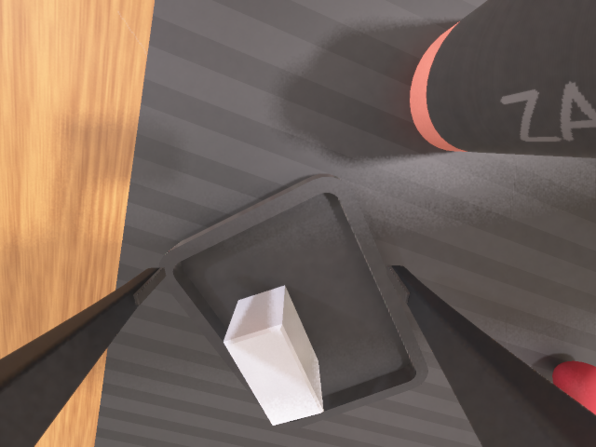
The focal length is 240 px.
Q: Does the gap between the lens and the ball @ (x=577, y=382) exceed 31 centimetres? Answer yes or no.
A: No.
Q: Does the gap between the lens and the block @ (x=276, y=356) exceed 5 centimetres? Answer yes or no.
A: Yes.
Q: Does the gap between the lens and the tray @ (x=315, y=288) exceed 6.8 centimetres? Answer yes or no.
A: Yes.
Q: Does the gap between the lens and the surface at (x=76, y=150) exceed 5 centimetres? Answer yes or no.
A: Yes.
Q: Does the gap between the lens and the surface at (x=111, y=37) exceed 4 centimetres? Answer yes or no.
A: Yes.
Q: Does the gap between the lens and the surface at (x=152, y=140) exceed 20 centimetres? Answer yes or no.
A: No.
